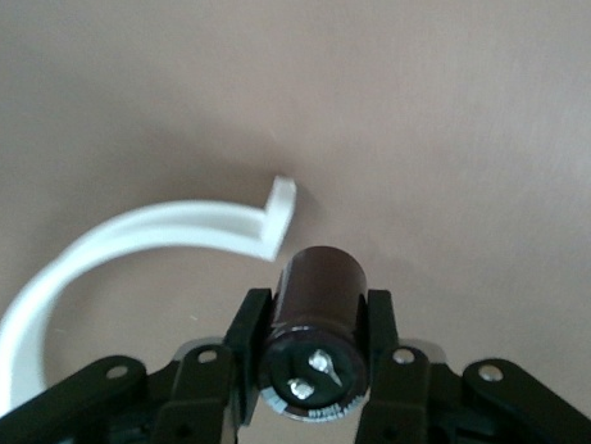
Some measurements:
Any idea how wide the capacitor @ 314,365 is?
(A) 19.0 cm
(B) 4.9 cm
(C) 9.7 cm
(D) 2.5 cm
(D)
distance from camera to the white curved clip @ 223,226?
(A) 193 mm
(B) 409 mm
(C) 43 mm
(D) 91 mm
(A)
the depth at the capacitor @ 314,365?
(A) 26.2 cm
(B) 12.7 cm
(B)
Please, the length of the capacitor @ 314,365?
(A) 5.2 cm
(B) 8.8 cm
(A)
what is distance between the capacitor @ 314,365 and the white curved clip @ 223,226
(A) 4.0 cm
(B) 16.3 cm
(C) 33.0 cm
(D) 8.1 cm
(D)
